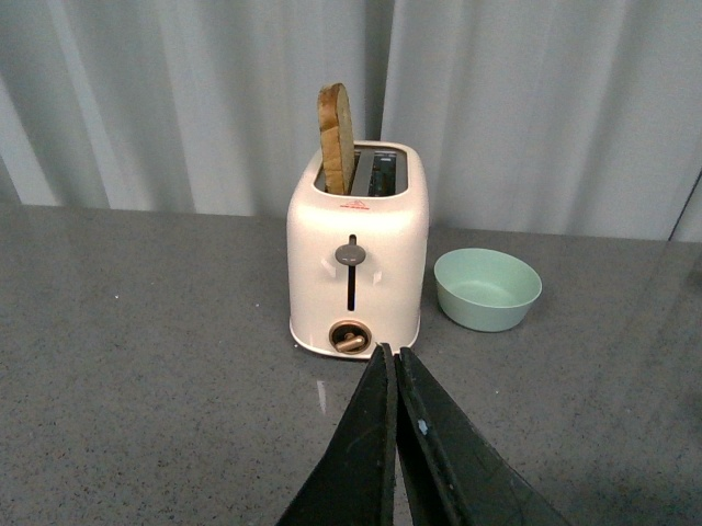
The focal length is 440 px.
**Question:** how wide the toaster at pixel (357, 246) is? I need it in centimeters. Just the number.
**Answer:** 12.0

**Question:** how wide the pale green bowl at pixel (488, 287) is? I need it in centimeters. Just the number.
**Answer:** 11.5

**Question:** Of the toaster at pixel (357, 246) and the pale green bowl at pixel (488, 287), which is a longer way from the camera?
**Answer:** pale green bowl

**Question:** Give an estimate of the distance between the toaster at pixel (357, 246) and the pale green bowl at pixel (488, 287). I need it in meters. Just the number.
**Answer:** 0.268

